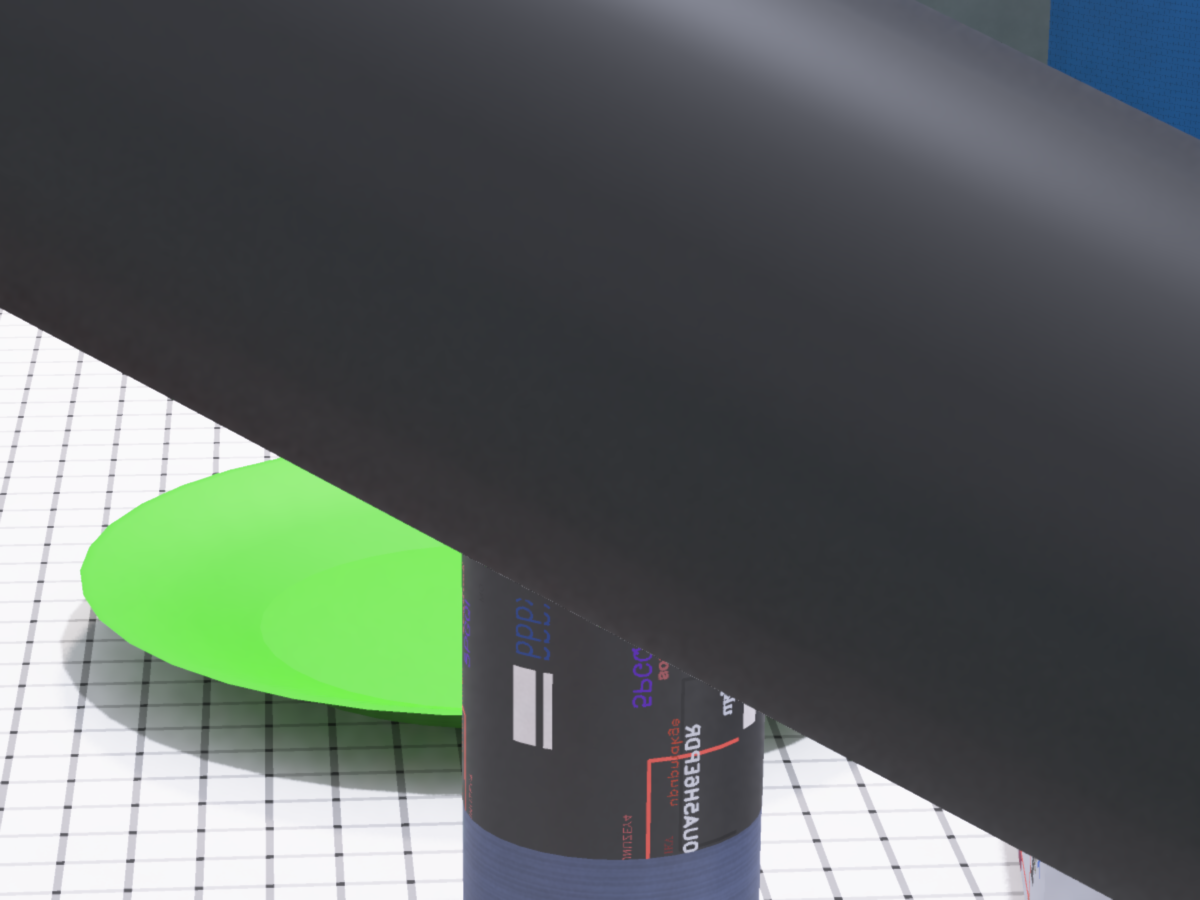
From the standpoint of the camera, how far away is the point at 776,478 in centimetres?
31.6

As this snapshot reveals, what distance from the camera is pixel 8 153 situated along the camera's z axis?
0.333 metres

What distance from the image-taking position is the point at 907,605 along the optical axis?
1.039 ft

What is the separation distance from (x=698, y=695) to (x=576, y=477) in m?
0.332

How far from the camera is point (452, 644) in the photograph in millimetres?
868

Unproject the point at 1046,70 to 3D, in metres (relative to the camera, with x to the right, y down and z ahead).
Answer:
(0.044, -0.038, 0.340)

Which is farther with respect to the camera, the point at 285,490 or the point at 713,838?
the point at 285,490

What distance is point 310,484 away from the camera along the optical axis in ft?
3.122

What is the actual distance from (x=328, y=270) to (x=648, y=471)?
0.118 ft

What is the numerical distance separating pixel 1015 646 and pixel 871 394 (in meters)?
0.027

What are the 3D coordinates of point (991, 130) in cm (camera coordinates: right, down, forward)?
(3.7, -3.0, 32.4)

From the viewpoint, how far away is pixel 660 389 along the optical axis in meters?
0.318

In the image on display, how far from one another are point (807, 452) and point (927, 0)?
388.4 cm

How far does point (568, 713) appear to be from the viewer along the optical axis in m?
0.650

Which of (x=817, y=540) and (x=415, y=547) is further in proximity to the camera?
(x=415, y=547)

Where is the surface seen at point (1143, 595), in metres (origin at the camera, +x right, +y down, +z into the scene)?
(0.049, 0.013, 0.309)

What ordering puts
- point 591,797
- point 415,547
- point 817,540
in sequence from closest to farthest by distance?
point 817,540 < point 591,797 < point 415,547

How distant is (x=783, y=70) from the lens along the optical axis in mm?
323

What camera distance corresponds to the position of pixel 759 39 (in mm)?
325

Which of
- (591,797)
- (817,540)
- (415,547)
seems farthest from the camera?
(415,547)

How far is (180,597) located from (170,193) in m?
0.556

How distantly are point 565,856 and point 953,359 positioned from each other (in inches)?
14.19

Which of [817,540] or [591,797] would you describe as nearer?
[817,540]
